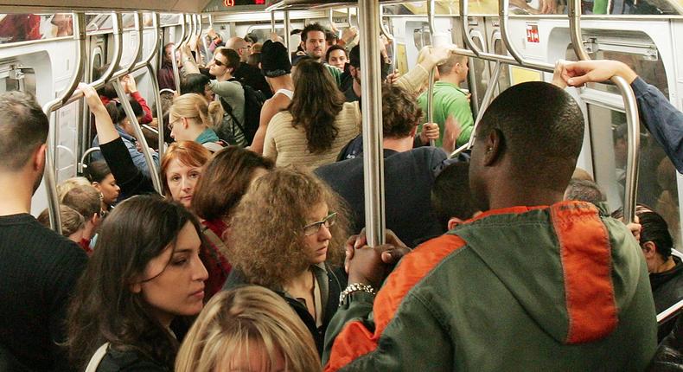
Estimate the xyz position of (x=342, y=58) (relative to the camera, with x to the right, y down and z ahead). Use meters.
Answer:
(0.01, -1.33, 8.55)

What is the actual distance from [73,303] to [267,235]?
0.60 metres

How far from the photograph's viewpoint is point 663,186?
169 inches

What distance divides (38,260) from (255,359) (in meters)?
0.82

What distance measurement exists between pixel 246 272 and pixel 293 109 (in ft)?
6.64

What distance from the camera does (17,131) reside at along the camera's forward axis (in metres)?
2.44

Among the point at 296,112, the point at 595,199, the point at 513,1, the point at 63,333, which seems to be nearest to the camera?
the point at 63,333

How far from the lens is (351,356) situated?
1479mm

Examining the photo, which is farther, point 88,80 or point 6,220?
point 88,80

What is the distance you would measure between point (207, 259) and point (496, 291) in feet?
4.84

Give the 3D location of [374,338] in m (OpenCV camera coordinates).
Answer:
(0.06, 0.27, 1.47)

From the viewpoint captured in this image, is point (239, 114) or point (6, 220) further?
point (239, 114)

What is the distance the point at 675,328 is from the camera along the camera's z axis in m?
1.42

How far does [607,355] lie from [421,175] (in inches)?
61.4

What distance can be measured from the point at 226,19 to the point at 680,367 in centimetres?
1320

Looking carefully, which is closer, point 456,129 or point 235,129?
point 456,129

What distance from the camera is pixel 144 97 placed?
1148 cm

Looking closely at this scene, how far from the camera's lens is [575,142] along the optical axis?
62.6 inches

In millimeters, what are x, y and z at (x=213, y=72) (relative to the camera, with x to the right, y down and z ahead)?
(-1238, -1096, 7914)

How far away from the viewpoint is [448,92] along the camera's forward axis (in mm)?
5508

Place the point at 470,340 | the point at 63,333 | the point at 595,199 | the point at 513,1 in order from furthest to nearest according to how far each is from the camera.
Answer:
the point at 513,1
the point at 595,199
the point at 63,333
the point at 470,340

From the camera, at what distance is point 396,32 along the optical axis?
442 inches

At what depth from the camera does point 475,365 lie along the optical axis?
4.81 ft
